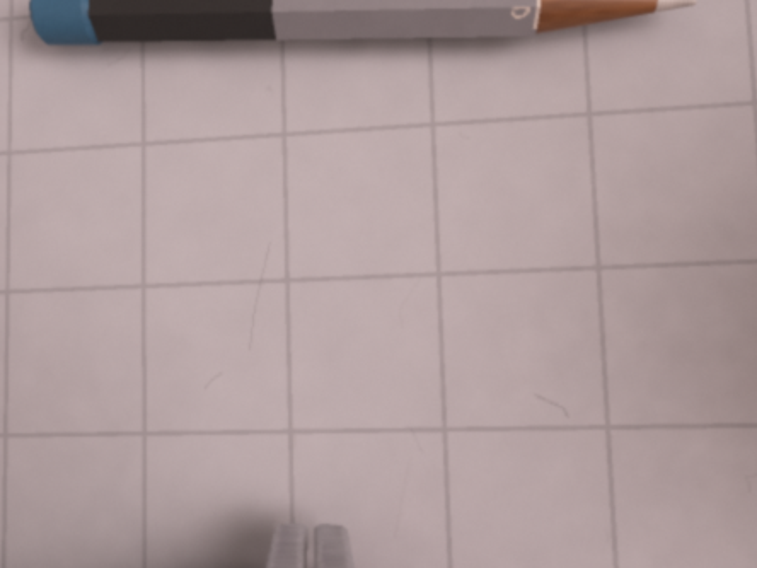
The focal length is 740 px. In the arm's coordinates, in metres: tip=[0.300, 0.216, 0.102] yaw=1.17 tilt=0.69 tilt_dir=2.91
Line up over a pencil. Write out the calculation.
Pencil: pixel (333, 7)
Where the gripper would land, going straight down: (319, 520)
Gap right in the image ≈ 0.003 m
Gap up in the image ≈ 0.082 m
Image right, in the arm's axes = (cos(yaw), sin(yaw)) = (cos(1.17), sin(1.17)) = (0.390, 0.921)
Image up, in the arm's axes = (-sin(yaw), cos(yaw)) = (-0.921, 0.390)
Move = gap right * image right + gap up * image up = 0.003 * (0.390, 0.921) + 0.082 * (-0.921, 0.390) = (-0.074, 0.035) m
Target = tip + move = (0.300, 0.216) + (-0.074, 0.035) = (0.226, 0.251) m
Length of the move = sqrt((-0.074)^2 + 0.035^2) = 0.082 m
Lined up already (within 0.02 m)? 0.082 >= 0.02, so no
